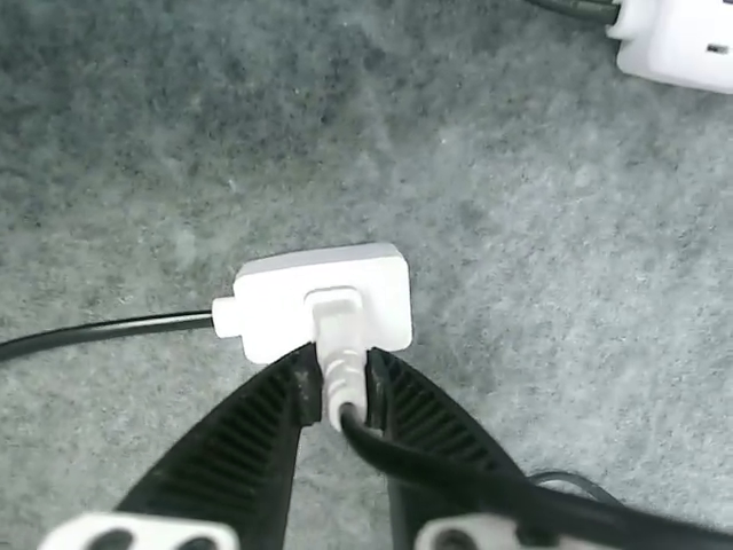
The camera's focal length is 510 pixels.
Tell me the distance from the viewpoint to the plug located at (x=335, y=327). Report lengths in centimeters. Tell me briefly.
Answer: Along the camera's viewing axis, the plug located at (x=335, y=327) is 13.3 cm out.
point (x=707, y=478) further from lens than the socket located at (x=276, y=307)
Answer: Yes.
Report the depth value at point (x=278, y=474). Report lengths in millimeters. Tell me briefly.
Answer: Point (x=278, y=474) has a depth from the camera of 93 mm.
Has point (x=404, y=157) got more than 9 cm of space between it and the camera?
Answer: Yes.
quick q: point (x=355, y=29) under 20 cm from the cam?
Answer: Yes.
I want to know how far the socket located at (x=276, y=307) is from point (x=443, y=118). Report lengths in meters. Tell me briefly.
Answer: A string stretched from the socket located at (x=276, y=307) to point (x=443, y=118) would measure 0.073 m.
